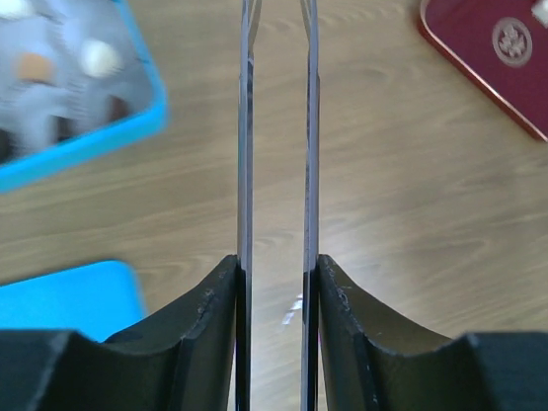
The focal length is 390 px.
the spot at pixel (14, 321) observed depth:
14 inches.
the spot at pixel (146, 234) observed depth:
15 inches.
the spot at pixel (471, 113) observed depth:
18 inches.
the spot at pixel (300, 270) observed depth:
16 inches.
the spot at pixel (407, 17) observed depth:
17 inches.
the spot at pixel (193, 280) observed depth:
15 inches.
